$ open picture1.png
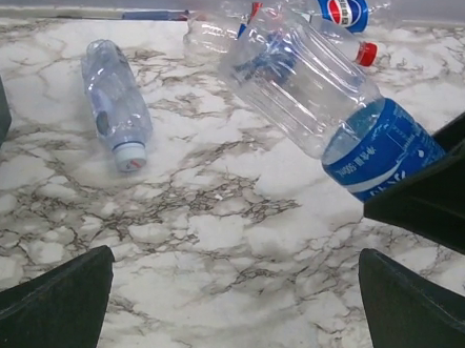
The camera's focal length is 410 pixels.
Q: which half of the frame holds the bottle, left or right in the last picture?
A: left
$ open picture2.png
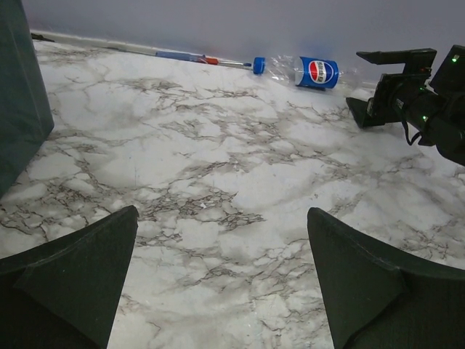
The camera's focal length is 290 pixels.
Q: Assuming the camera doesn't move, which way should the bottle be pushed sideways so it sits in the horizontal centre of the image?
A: left
